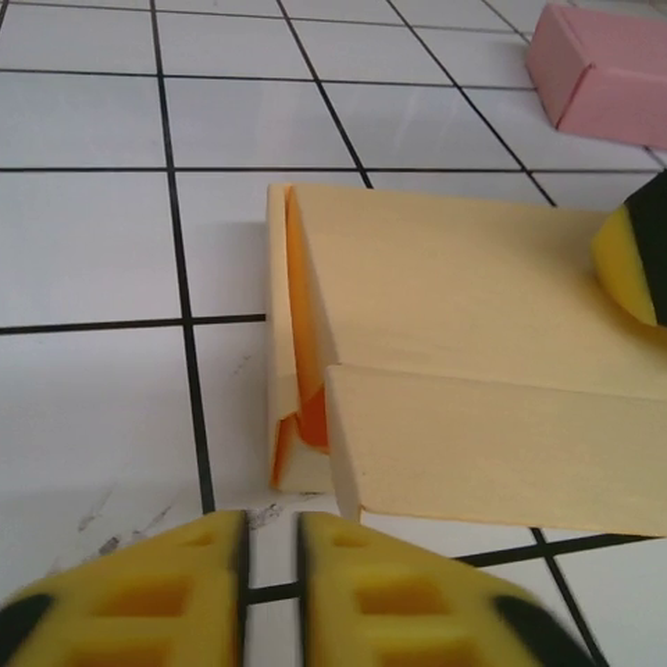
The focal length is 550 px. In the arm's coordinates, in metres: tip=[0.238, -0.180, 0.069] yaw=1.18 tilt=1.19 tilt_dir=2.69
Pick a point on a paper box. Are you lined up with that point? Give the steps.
Paper box: pixel (449, 409)
Going straight down, the gripper lands at: (235, 632)
Offset right in the picture: about 0.039 m
Offset up in the picture: about 0.030 m
Picture right, in the arm's axes = (cos(yaw), sin(yaw)) = (cos(1.18), sin(1.18)) = (0.381, 0.925)
Picture up, in the arm's axes = (-sin(yaw), cos(yaw)) = (-0.925, 0.381)
Move = offset right * picture right + offset up * picture up = 0.039 * (0.381, 0.925) + 0.030 * (-0.925, 0.381) = (-0.013, 0.048) m
Target = tip + move = (0.238, -0.180) + (-0.013, 0.048) = (0.225, -0.132) m
Distance to move = sqrt((-0.013)^2 + 0.048^2) = 0.050 m
Lined up (within 0.02 m)? 0.050 >= 0.02, so no
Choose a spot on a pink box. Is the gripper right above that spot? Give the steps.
Pink box: pixel (627, 79)
Going straight down, the gripper lands at: (235, 632)
Offset right in the picture: about 0.214 m
Offset up in the picture: about 0.289 m
Picture right, in the arm's axes = (cos(yaw), sin(yaw)) = (cos(1.18), sin(1.18)) = (0.381, 0.925)
Picture up, in the arm's axes = (-sin(yaw), cos(yaw)) = (-0.925, 0.381)
Move = offset right * picture right + offset up * picture up = 0.214 * (0.381, 0.925) + 0.289 * (-0.925, 0.381) = (-0.186, 0.308) m
Target = tip + move = (0.238, -0.180) + (-0.186, 0.308) = (0.052, 0.128) m
Distance to move = sqrt((-0.186)^2 + 0.308^2) = 0.360 m
Lined up (within 0.02 m)? 0.360 >= 0.02, so no
